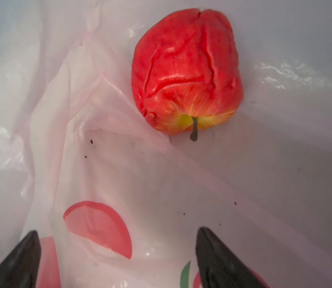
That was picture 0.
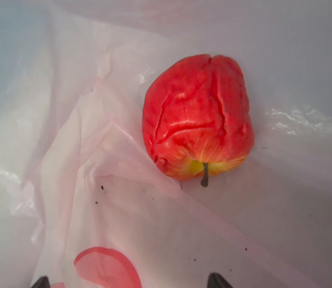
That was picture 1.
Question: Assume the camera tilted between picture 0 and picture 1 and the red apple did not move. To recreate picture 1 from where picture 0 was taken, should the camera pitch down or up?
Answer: up

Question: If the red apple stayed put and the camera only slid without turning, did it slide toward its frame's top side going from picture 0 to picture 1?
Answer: yes

